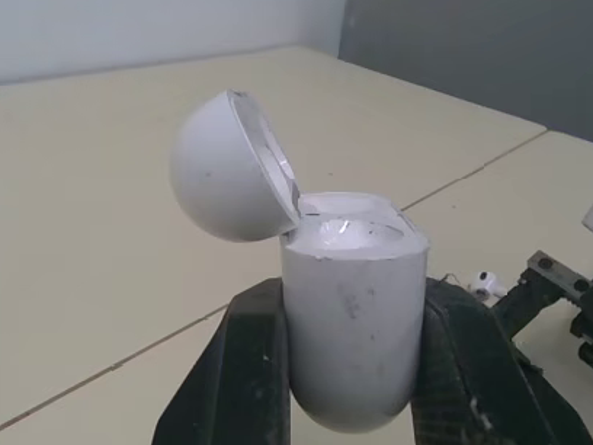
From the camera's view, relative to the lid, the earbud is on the right.
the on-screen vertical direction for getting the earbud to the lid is up
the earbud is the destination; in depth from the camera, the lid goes farther
